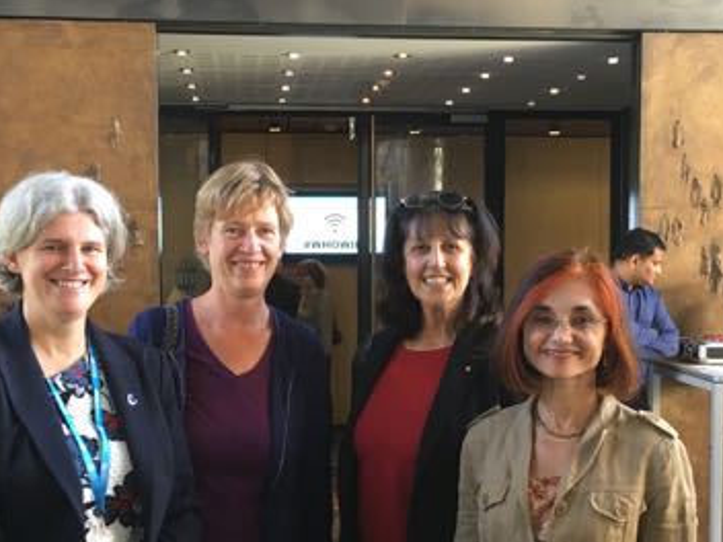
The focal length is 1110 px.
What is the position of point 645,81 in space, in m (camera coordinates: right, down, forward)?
(1.49, -0.99, 5.83)

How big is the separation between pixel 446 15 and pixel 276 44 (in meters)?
1.48

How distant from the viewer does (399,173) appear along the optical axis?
994 cm

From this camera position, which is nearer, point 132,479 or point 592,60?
point 132,479

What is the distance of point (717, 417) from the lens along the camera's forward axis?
4.92 metres

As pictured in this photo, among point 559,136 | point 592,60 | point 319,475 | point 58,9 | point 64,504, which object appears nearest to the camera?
point 64,504

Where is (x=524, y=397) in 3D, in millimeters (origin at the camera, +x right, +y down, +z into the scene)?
(318, 246, 2153)

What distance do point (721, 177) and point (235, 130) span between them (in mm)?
4981

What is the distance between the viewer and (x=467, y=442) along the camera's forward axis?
81.2 inches

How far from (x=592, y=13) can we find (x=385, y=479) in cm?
411

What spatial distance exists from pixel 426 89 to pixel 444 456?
6.84m

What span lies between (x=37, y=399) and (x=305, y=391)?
63 cm

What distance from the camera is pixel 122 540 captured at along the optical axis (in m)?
1.87

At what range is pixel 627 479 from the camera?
1871mm

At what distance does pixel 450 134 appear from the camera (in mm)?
10091

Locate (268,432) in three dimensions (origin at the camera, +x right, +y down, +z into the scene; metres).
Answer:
(-0.19, 0.32, 2.20)

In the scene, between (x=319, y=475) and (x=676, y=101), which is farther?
(x=676, y=101)

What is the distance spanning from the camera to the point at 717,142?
5.90 m

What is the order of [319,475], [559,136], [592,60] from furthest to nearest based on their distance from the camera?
[559,136] → [592,60] → [319,475]

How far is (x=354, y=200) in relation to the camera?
9859mm

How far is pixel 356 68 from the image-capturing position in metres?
7.73

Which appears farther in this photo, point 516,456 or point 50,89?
point 50,89

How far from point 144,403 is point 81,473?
179 millimetres
